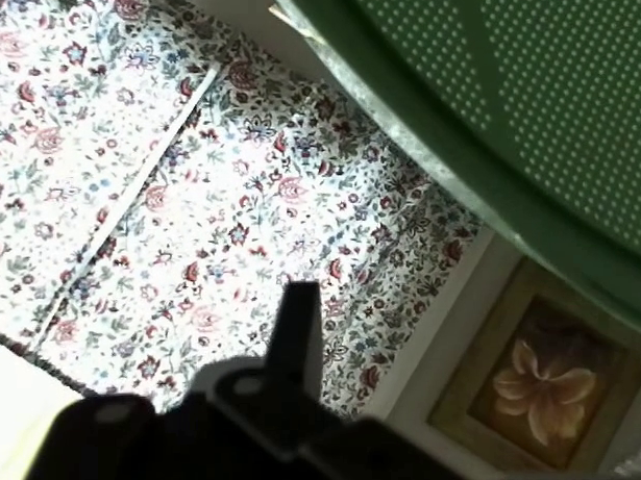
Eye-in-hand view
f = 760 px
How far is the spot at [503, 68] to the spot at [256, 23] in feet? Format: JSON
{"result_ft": 4.4}
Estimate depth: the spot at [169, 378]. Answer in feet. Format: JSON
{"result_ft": 4.7}
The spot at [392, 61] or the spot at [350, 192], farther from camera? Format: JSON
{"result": "spot at [350, 192]"}
